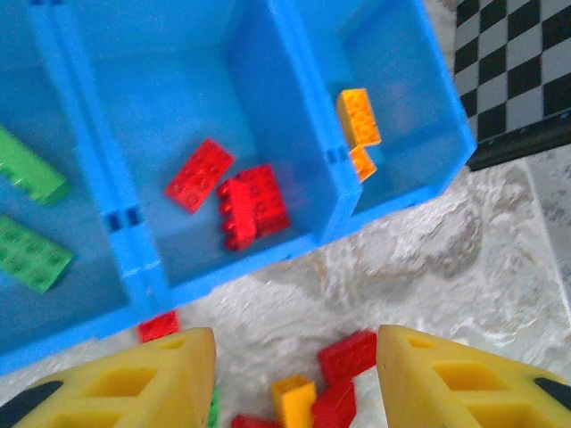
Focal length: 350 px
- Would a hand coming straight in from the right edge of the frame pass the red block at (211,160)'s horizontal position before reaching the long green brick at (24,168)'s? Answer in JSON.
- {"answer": "yes"}
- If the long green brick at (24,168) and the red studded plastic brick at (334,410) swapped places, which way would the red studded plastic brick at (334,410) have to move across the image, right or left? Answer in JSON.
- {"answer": "left"}
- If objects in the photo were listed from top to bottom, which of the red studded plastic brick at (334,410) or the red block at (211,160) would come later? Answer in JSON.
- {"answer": "the red studded plastic brick"}
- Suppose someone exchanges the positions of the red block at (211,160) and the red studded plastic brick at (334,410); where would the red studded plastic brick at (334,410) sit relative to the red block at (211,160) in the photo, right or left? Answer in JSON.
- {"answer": "left"}
